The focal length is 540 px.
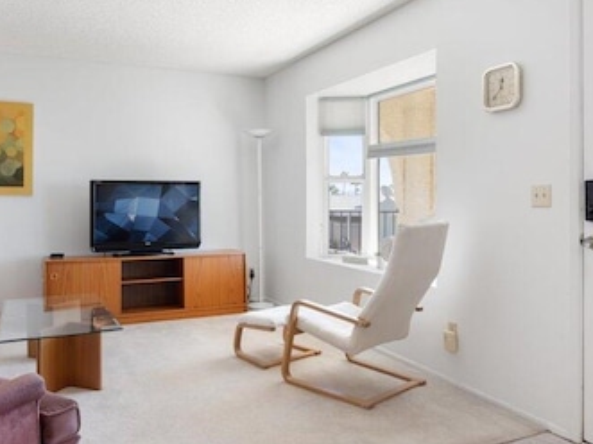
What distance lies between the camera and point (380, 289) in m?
2.97

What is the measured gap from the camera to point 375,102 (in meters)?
4.85

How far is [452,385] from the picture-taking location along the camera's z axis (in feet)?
11.1

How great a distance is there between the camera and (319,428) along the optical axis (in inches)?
109

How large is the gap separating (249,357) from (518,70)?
2543 millimetres

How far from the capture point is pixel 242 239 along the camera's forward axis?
6.09 m

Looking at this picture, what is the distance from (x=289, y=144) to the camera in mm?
5534

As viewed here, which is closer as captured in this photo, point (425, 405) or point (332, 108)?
point (425, 405)

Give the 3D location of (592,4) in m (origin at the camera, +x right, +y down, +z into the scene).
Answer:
(1.38, -1.02, 2.50)

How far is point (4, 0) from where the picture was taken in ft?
12.0

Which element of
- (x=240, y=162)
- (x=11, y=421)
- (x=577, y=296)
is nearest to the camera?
(x=11, y=421)

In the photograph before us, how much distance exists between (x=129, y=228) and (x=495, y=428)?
3708mm

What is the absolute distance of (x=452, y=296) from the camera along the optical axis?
3.40 meters

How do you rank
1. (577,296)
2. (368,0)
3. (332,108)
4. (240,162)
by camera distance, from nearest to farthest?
(577,296)
(368,0)
(332,108)
(240,162)

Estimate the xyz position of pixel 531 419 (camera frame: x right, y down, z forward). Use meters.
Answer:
(1.21, 1.02, 2.87)

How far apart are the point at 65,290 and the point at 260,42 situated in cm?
277

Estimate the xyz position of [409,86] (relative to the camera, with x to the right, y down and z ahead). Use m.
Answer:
(0.93, -1.12, 4.43)

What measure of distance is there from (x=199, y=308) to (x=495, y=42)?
360cm

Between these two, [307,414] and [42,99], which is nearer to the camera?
[307,414]

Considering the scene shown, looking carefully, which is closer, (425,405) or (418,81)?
(425,405)

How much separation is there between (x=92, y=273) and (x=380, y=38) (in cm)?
319

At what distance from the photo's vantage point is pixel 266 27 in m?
4.27

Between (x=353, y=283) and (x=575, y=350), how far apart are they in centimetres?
205
